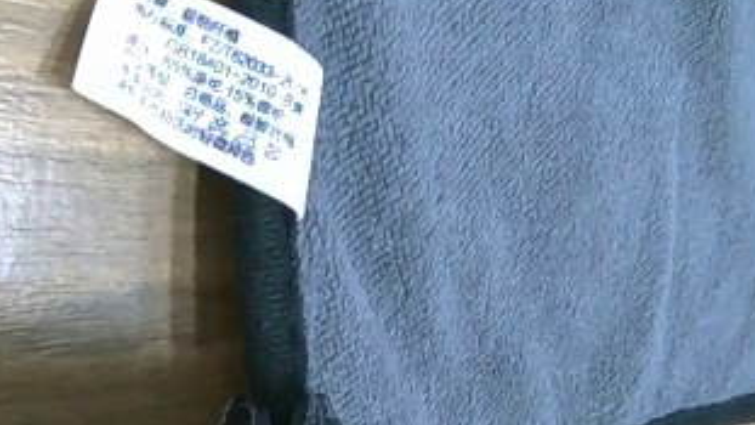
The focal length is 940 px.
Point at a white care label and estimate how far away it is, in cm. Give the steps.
Location: (226, 91)
Endpoints: (89, 18), (312, 138)
Apparent span = √((312 - 89)² + (138 - 18)²) = 253 px
Physical span ≈ 3.6 cm
Depth = focal length × physical span / apparent span = 940 × 3.6 / 253 = 13.4 cm
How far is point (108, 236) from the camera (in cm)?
13.0
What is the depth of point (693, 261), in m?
0.229
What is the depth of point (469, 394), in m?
0.180
